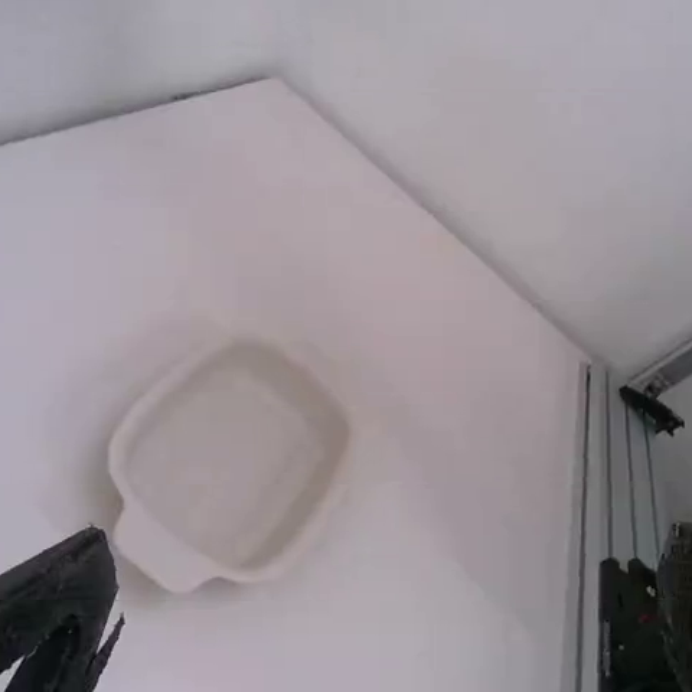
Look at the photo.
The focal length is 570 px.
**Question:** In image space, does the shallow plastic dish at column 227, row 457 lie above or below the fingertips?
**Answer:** above

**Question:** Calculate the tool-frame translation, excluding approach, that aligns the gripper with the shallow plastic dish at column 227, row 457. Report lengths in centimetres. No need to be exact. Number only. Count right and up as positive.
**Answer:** [-12, -19]

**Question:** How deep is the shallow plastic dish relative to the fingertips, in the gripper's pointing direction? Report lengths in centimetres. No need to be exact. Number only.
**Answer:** 27

